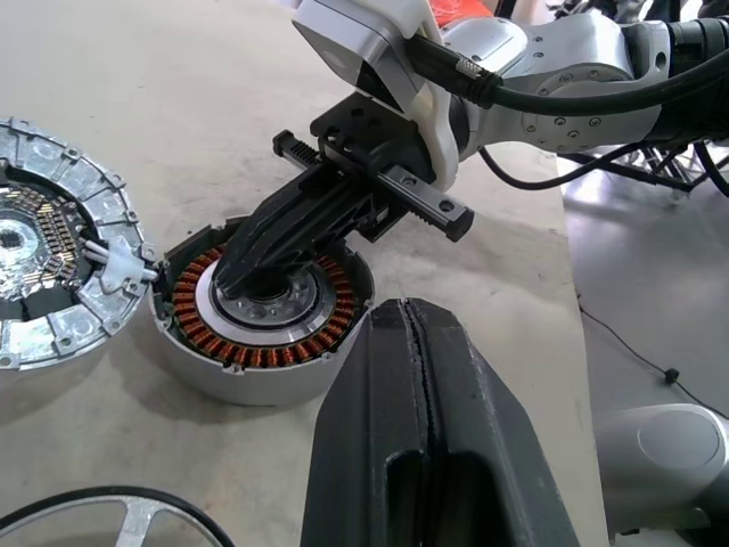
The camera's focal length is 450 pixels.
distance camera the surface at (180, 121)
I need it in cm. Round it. approximately 27 centimetres
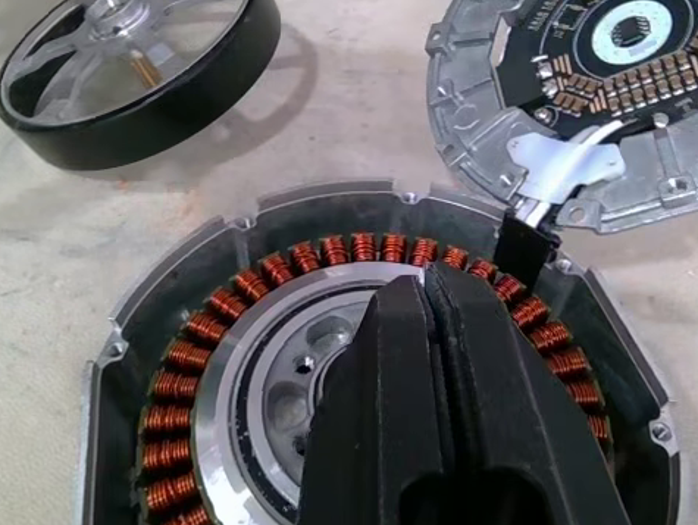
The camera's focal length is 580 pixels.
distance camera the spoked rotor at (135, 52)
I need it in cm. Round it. approximately 15 centimetres
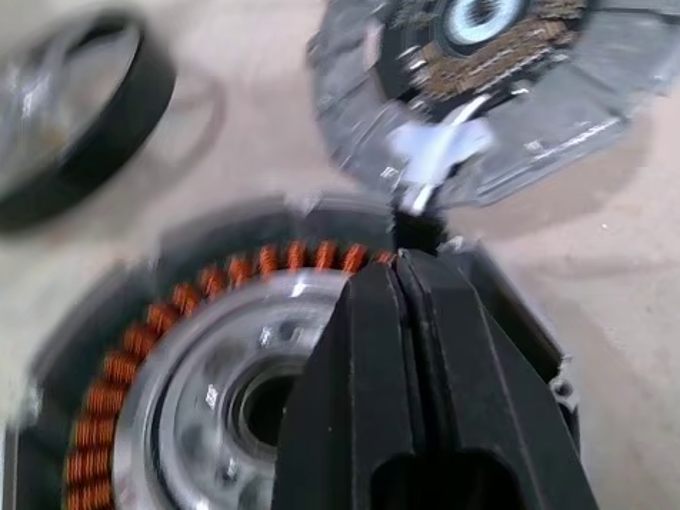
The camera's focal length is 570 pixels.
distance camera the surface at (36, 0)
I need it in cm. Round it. approximately 26 centimetres
